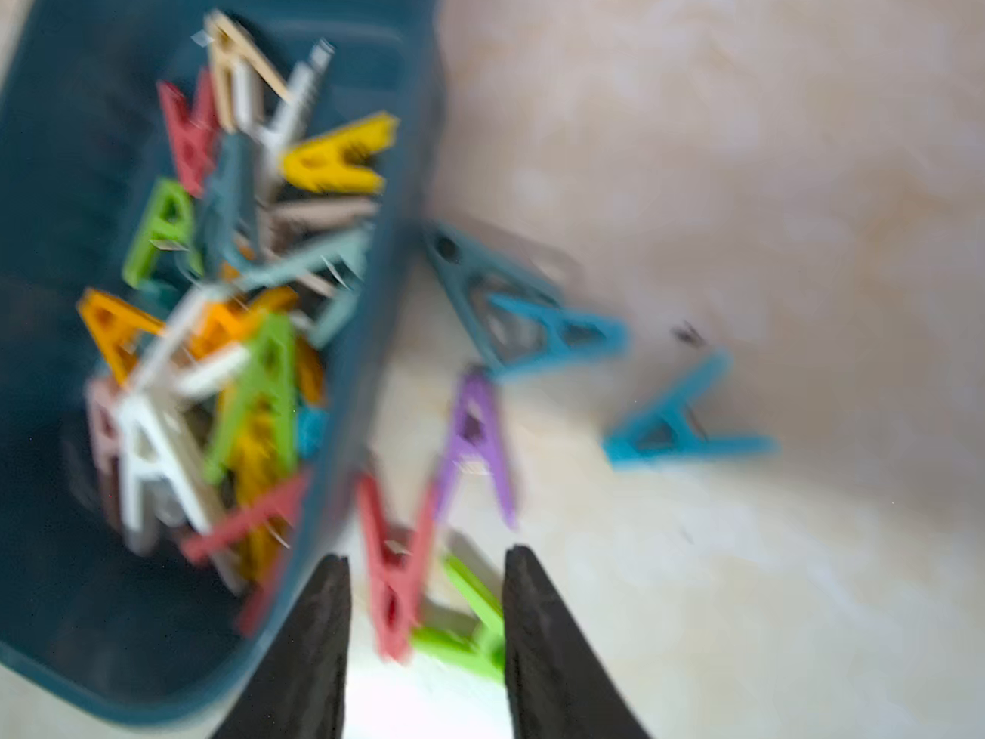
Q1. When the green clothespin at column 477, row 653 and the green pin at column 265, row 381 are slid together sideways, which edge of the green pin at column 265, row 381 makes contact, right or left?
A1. right

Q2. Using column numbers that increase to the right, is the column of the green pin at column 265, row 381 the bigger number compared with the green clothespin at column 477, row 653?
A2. no

